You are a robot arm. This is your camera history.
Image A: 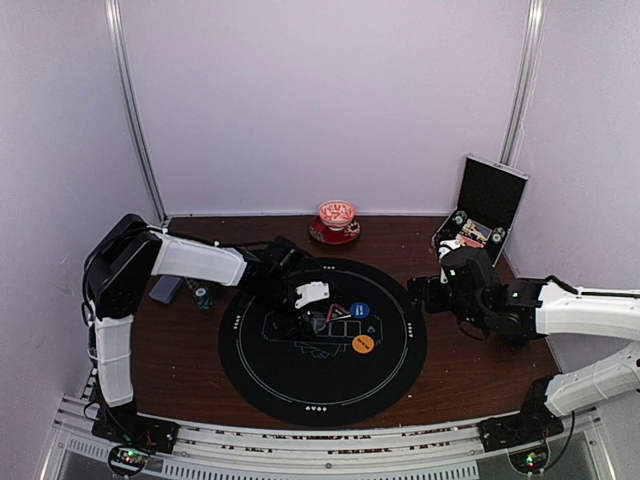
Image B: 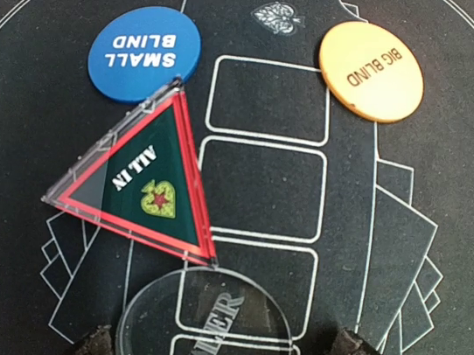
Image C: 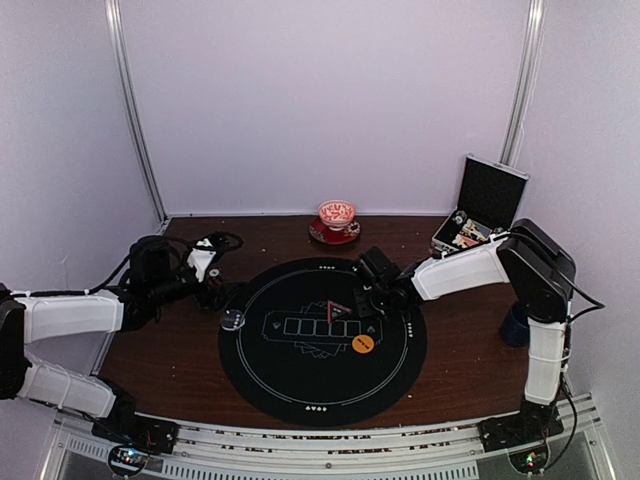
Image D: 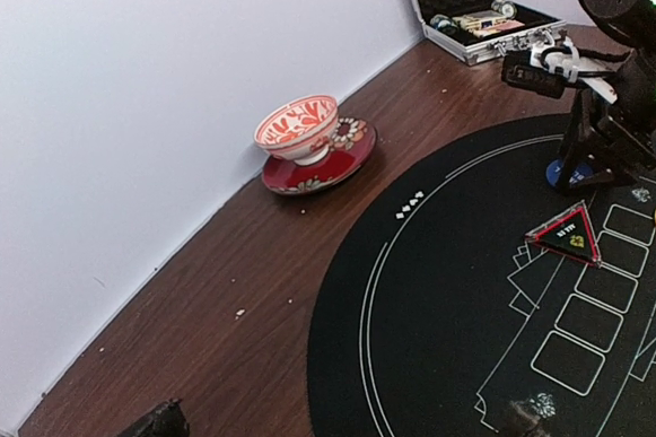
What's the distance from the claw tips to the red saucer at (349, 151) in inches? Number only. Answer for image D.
16.3
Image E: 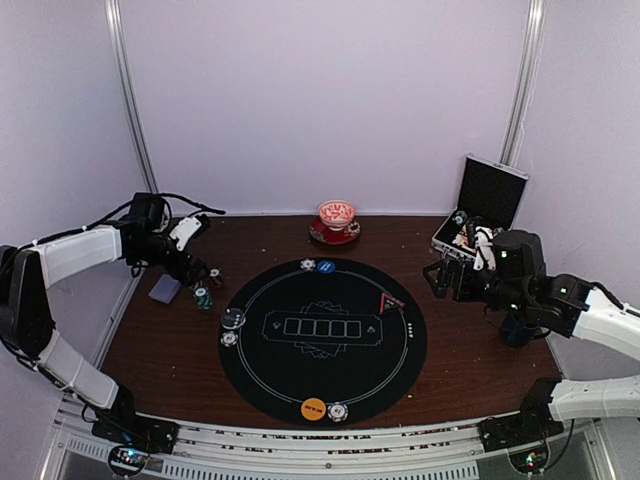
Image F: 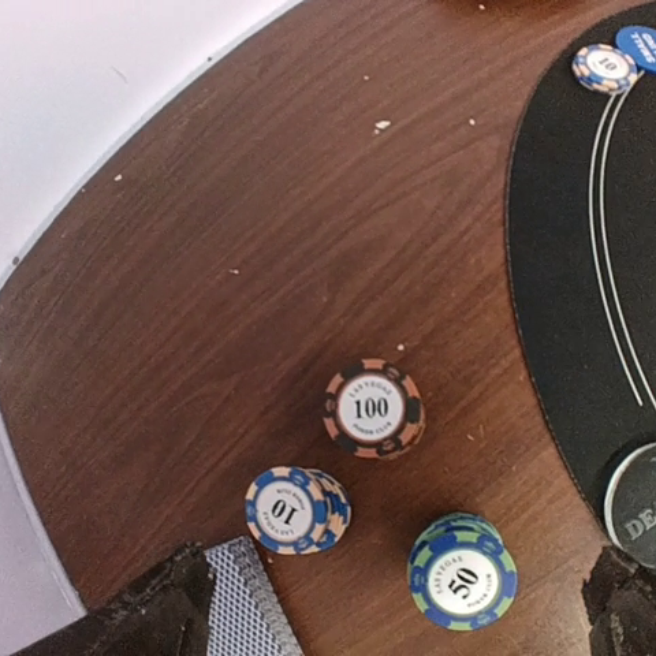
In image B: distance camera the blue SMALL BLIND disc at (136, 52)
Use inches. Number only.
4.3
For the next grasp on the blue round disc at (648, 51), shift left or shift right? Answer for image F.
right
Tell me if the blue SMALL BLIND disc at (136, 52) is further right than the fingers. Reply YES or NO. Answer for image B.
NO.
